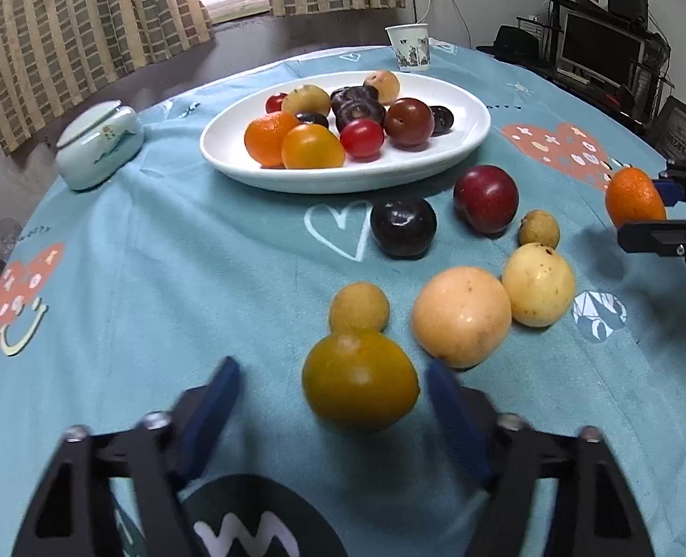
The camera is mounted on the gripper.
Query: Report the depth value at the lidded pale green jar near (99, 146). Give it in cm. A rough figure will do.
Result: 25 centimetres, roughly.
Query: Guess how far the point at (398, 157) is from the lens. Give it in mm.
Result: Depth: 218 millimetres.
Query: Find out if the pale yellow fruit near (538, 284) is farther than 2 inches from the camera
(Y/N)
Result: Y.
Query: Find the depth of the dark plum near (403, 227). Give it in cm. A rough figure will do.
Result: Close to 15 centimetres.
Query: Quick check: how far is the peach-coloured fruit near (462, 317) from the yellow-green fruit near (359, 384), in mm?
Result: Around 46 millimetres, point to point.
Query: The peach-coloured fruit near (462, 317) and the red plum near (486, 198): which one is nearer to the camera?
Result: Going with the peach-coloured fruit.
